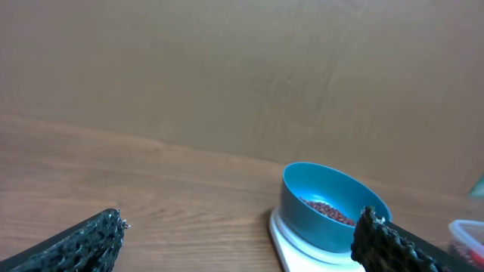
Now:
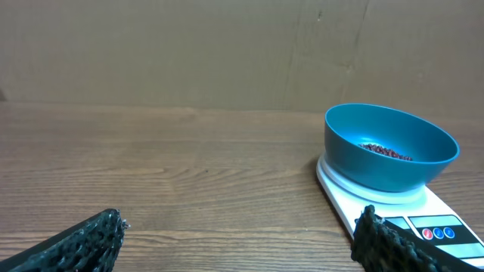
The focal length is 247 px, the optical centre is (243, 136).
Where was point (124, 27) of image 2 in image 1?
[104, 54]
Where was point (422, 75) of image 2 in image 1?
[369, 143]
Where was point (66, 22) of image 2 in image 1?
[44, 37]
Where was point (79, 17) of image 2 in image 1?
[59, 36]
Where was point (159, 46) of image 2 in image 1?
[136, 77]
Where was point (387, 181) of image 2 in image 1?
[330, 242]
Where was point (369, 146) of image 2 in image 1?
[319, 204]
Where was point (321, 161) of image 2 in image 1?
[275, 214]
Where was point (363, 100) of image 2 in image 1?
[319, 157]
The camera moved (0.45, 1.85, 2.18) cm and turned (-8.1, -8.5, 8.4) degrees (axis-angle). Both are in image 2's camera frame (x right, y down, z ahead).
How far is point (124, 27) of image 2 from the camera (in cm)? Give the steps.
Same point in image 1: (104, 54)
Lens distortion: small
With the camera's turn undone = (104, 54) rotated by (8.1, 8.5, -8.4) degrees = (131, 40)
Parallax in y = 40 - 27 = 13 px
Pixels from centre = 40 - 136 = -96 px
Depth = (focal length × move down - pixels from centre × move ahead) / parallax = (247 × 1.85 - (-96) × 2.18) / 13 = (456.95 - (-209.28)) / 13 = 666.23 / 13 = 51.2 cm
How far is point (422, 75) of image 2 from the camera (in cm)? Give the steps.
Same point in image 1: (369, 143)
Lens distortion: small
With the camera's turn undone = (369, 143) rotated by (8.1, 8.5, -8.4) degrees = (418, 84)
Parallax in y = 84 - 75 = 9 px, too small to triangulate
Depth ≈ 61.6 cm
